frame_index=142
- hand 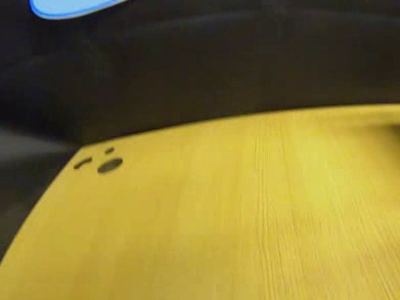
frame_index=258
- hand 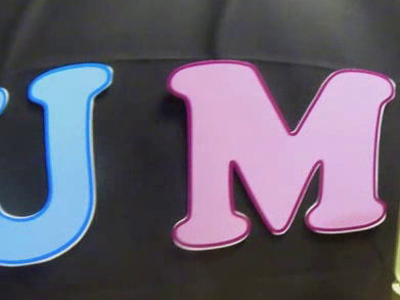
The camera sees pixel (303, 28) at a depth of 49.6 centimetres.
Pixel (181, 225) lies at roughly 47.2 centimetres from the camera.
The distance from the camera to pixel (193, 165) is 47.4 centimetres.
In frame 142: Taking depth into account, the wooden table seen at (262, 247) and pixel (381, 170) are 21.5 centimetres apart.
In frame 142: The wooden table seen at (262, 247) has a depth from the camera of 31.6 centimetres.
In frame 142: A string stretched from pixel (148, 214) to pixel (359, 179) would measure 28.1 centimetres.
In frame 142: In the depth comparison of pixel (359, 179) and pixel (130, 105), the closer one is pixel (359, 179).
